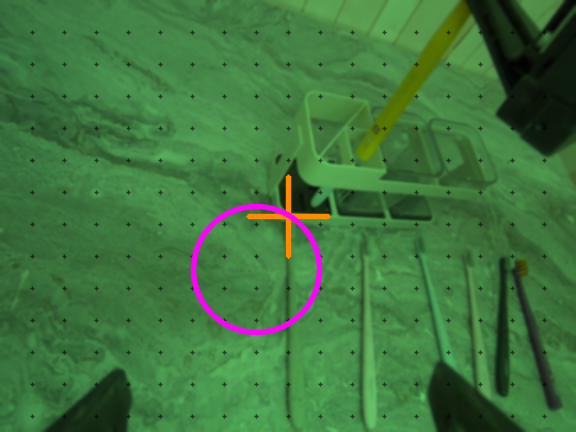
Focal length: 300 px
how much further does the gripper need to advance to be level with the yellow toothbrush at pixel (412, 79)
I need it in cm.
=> 15.2
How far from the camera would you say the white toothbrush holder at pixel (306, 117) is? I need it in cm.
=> 27.5
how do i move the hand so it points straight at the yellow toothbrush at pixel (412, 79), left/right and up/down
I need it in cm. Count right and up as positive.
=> (8.8, 6.8)
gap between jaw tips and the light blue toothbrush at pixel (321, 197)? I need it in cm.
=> 26.2
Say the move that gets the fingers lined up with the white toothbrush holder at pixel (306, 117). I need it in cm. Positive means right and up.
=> (2.4, 3.2)
